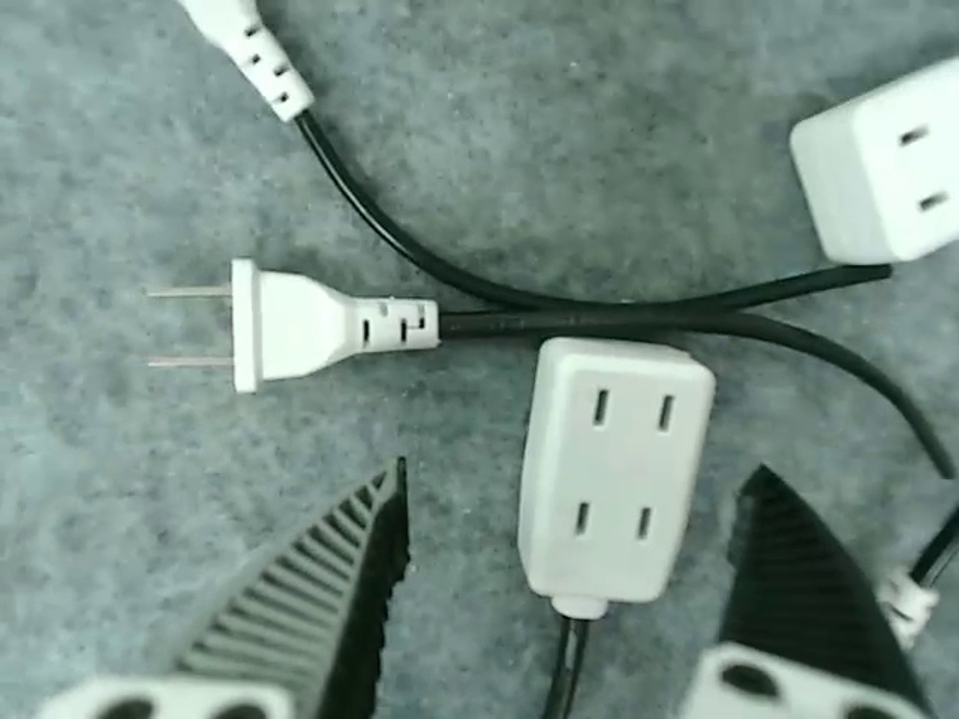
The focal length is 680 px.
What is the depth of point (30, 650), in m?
0.155
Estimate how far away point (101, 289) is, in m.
0.130
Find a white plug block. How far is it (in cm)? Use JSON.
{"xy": [877, 158], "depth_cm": 11.6}
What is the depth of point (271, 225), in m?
0.126
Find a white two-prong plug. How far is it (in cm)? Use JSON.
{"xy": [294, 325], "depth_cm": 11.9}
